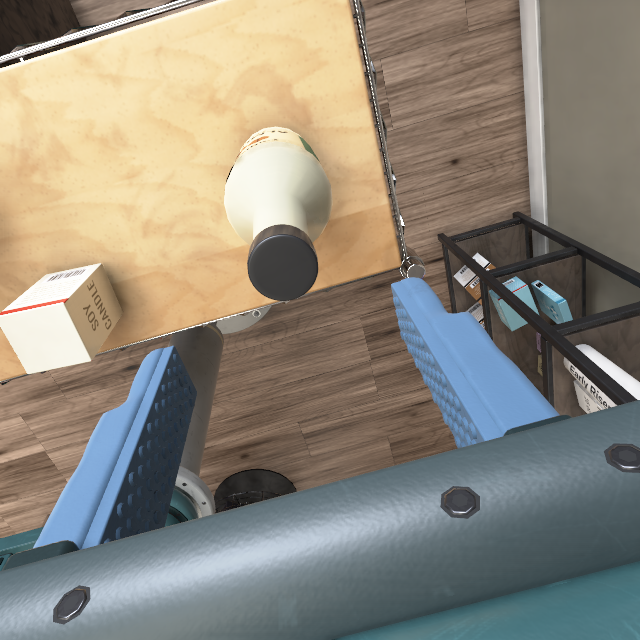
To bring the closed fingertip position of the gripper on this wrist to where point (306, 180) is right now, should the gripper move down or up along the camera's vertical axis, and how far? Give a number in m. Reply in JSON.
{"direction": "up", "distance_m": 0.091}

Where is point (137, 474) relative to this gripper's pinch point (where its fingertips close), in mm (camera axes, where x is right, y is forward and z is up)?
(-31, -48, -28)

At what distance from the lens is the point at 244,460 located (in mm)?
1788

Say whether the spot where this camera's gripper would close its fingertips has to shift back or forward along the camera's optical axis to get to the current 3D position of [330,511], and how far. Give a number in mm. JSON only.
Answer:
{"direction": "back", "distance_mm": 92}

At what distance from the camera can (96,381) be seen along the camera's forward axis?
157.2cm

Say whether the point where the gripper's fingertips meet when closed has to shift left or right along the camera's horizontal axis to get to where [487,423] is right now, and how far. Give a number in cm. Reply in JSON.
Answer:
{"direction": "right", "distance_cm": 4.0}

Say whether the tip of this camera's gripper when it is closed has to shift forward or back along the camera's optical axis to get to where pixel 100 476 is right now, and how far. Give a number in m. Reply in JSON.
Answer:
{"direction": "back", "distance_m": 0.053}

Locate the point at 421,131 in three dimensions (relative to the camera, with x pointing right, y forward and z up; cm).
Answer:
(28.6, 130.7, 53.1)

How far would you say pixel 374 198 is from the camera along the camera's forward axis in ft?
1.562

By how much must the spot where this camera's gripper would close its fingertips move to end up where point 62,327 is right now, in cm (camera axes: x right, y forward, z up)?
(-21.3, 24.9, 0.0)

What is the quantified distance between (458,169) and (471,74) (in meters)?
0.247

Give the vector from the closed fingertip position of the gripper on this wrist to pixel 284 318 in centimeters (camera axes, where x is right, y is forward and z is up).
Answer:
(-10.7, 137.8, 1.1)

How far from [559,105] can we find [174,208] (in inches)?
43.42

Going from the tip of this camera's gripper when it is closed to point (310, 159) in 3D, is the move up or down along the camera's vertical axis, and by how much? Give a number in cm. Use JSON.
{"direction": "up", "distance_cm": 11.0}

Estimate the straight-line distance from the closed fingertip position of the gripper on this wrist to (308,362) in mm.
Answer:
1470

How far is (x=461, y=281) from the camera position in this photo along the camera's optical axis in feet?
4.588

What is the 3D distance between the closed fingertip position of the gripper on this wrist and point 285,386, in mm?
1521

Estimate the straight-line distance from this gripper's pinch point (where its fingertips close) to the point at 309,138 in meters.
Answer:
0.343

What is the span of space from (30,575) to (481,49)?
1462 millimetres

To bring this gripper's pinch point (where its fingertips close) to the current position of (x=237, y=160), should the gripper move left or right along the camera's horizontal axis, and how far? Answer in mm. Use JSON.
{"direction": "left", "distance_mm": 48}
